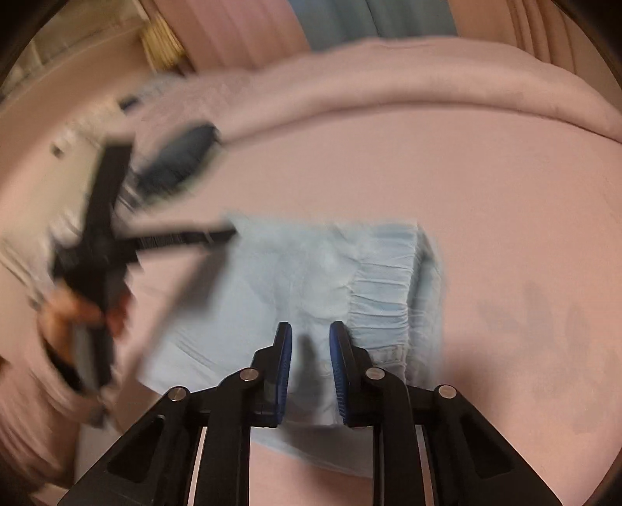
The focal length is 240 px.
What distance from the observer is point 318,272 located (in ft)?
0.54

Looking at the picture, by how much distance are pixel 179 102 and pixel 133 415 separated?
43.32 inches

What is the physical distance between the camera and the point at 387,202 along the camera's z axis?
233 mm

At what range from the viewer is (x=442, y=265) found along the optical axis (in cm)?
16.6

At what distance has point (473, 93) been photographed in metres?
0.28

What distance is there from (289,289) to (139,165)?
31.96 inches

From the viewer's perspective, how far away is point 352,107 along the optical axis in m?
0.42

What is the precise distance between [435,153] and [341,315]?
0.830ft

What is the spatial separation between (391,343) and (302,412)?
6.9cm

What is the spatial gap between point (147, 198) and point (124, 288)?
518mm

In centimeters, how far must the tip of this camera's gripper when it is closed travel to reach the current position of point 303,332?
2.3

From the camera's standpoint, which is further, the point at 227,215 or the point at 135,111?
the point at 135,111

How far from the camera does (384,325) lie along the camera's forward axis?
122 mm

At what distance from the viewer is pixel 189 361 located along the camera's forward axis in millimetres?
187

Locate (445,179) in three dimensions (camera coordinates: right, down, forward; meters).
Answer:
(0.151, -0.094, 0.222)

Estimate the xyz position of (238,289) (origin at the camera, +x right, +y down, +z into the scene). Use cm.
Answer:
(-6.3, 2.2, 20.7)

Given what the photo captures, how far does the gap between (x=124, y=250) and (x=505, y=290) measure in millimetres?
272

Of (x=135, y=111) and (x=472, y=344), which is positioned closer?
(x=472, y=344)

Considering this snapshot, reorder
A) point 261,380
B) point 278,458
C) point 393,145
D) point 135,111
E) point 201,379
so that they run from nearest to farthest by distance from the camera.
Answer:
point 261,380 → point 278,458 → point 201,379 → point 393,145 → point 135,111

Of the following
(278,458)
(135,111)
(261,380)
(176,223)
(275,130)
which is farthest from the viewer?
(135,111)

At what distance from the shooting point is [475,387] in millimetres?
106

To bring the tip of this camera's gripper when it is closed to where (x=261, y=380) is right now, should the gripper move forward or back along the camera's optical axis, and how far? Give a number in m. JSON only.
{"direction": "back", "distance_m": 0.056}

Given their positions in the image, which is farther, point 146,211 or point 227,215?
point 146,211

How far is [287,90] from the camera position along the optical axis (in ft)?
1.55

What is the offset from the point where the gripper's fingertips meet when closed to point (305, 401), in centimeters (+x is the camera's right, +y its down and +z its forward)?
(-0.3, 4.7, 0.0)

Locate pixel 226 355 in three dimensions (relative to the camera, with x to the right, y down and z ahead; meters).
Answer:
(-0.065, 0.073, 0.174)

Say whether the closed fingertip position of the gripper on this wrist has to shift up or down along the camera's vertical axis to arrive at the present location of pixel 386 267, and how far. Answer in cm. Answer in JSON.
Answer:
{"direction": "up", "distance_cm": 3.5}
